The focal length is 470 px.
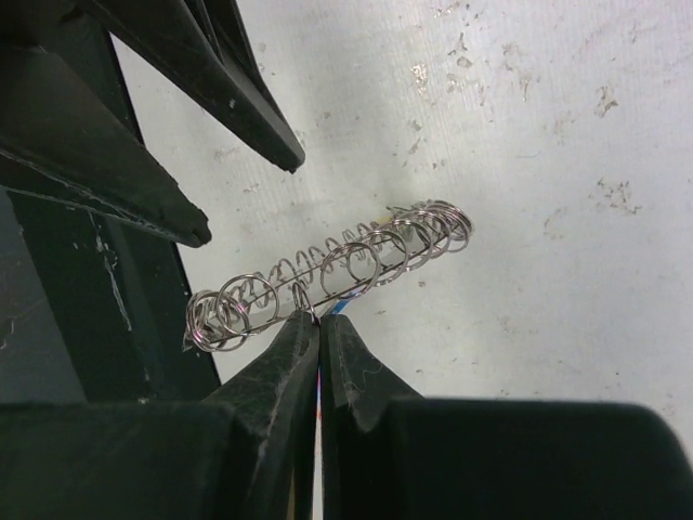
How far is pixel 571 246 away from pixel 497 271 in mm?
58

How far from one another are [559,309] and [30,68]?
37.6 cm

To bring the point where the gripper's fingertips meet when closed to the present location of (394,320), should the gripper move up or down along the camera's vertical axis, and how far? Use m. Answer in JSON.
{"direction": "down", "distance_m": 0.032}

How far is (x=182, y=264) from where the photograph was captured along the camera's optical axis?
401 millimetres

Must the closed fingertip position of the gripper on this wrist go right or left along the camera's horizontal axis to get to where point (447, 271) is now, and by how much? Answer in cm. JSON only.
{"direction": "right", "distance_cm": 9.0}

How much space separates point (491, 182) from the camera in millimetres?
364

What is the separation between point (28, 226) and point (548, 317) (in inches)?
17.72

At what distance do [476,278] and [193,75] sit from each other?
315 millimetres

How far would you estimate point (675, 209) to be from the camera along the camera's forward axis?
0.358m

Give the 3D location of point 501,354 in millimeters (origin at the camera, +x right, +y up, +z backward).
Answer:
(129, -79, -395)

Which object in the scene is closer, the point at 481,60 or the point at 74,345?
the point at 481,60

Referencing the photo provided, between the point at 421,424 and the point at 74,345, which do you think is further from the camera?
the point at 74,345

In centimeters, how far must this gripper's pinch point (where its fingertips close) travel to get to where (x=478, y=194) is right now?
25.3

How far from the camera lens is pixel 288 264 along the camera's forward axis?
1.275 feet

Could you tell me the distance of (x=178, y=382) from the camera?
0.425m

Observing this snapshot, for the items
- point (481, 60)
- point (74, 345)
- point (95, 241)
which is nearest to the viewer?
point (481, 60)

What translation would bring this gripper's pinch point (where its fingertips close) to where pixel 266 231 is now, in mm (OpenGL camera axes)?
(-57, 42, -238)

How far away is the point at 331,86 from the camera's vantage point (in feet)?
1.169

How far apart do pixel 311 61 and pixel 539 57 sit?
166mm

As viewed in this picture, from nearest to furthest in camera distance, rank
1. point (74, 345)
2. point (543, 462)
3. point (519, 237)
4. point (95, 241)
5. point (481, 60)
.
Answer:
1. point (543, 462)
2. point (481, 60)
3. point (519, 237)
4. point (95, 241)
5. point (74, 345)

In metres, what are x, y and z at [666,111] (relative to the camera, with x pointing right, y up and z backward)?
(0.229, 0.107, -0.343)

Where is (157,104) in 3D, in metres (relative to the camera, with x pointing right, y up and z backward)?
(-0.152, 0.125, -0.370)

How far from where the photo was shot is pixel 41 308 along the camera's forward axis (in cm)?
42.0

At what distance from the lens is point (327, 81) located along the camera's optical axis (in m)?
0.356

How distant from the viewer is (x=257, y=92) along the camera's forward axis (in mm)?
132

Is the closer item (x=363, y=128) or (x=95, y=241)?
(x=363, y=128)

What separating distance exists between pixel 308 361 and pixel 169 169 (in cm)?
32.8
